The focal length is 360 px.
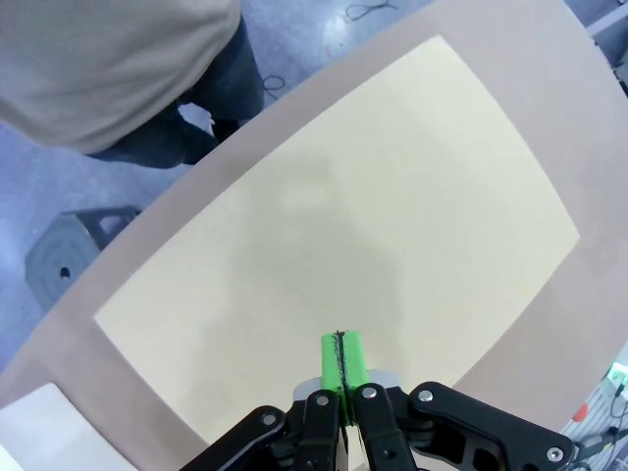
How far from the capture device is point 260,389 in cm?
22.4

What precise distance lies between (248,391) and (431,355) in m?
0.130

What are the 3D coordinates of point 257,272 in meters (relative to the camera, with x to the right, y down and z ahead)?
(-0.036, 0.020, 0.223)

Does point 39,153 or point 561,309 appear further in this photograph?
point 39,153

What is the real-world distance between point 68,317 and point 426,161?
1.266 ft

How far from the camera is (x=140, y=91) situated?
36.7 cm

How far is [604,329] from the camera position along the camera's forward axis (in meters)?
0.402

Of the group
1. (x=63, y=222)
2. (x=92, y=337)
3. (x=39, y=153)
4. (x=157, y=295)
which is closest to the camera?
(x=157, y=295)

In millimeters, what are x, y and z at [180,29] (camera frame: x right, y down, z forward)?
(-147, -232, 324)

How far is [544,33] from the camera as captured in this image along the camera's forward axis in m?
0.383

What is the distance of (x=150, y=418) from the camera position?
0.334m

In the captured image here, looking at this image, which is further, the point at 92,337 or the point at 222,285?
the point at 92,337

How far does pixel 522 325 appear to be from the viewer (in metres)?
0.380

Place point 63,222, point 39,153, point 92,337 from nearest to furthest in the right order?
1. point 92,337
2. point 63,222
3. point 39,153

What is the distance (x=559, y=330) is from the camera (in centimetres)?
38.9

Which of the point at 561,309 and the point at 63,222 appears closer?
the point at 561,309

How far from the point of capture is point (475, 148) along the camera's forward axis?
239 mm

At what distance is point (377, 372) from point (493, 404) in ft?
1.196

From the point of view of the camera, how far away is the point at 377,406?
96mm

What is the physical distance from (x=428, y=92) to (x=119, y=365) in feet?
1.283

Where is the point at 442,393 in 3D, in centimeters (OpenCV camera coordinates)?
(3.9, 4.6, 9.7)

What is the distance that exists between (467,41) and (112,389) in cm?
58.6

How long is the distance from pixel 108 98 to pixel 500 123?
404 millimetres
